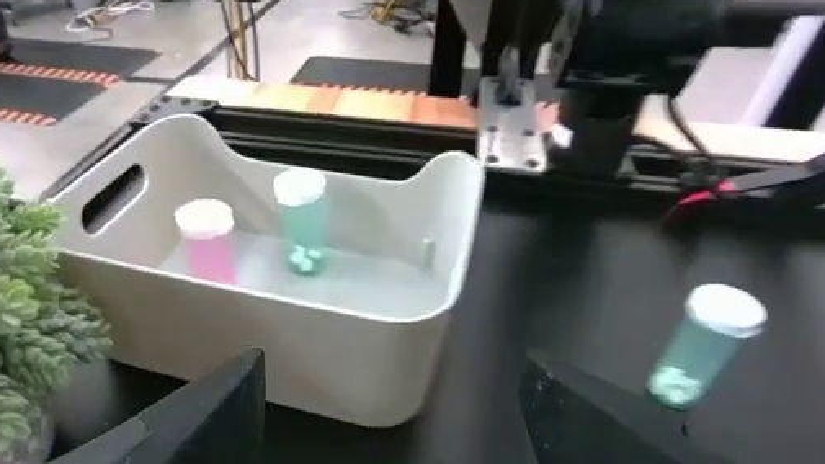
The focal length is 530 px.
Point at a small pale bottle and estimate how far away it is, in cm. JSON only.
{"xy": [726, 314], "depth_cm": 22.3}
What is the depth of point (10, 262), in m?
0.174
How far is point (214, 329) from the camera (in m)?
0.220
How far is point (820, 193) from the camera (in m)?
0.359
